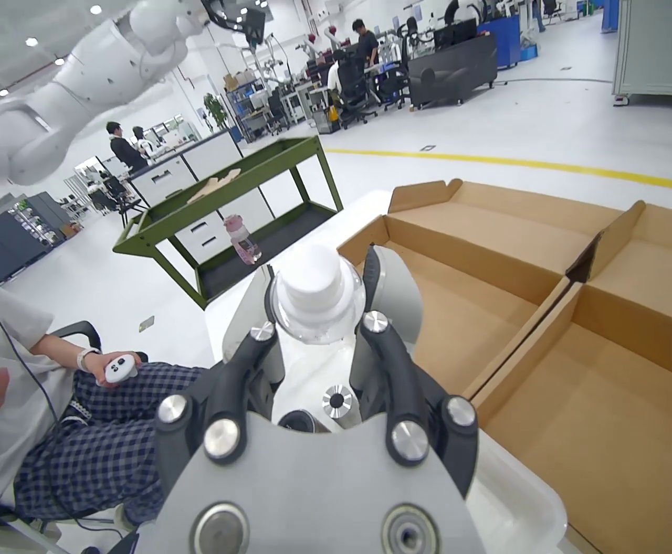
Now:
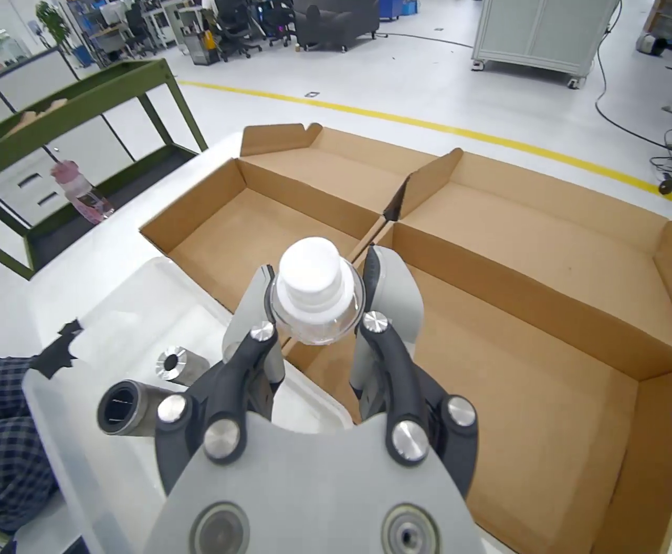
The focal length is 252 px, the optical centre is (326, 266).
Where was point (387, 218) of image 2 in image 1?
[572, 279]
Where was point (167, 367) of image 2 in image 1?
[332, 404]
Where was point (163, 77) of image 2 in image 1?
[315, 149]
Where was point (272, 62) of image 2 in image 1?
[387, 124]
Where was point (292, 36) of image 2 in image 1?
[406, 99]
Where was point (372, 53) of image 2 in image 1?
[491, 102]
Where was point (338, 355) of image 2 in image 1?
[509, 433]
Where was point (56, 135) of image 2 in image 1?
[238, 195]
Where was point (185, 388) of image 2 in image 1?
[337, 431]
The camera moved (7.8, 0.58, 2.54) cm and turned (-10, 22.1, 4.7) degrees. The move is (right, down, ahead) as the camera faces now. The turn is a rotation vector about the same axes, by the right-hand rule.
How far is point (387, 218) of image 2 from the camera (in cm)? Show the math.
In image 1: (572, 279)
Lens distortion: too large to triangulate
Estimated depth: about 32.3 cm
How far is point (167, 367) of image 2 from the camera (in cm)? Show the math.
In image 1: (332, 404)
Lens distortion: small
Without the rotation = (332, 404) rotated by (10, -22.1, -4.7) degrees = (244, 360)
Shift in x = 244 - 167 = 77 px
Pixels from centre = 244 - 326 = -82 px
Depth = (focal length * move right - pixels from centre * move ahead) / shift = (252 * 7.8 - (-82) * 2.54) / 77 = (1965.6 - (-208.28)) / 77 = 2173.88 / 77 = 28.2 cm
